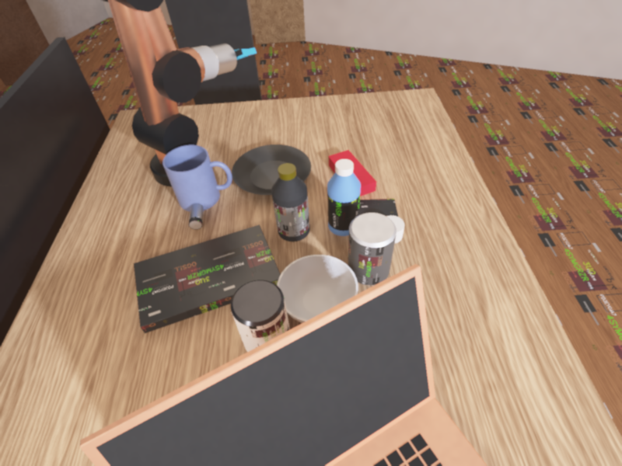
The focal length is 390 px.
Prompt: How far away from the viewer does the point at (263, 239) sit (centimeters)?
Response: ~72.6 cm

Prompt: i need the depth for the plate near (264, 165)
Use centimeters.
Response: ~90.2 cm

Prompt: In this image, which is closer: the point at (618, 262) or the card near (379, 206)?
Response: The card near (379, 206)

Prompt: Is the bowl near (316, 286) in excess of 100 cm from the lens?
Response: Nope

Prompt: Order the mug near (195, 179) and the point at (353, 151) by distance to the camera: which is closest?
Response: The mug near (195, 179)

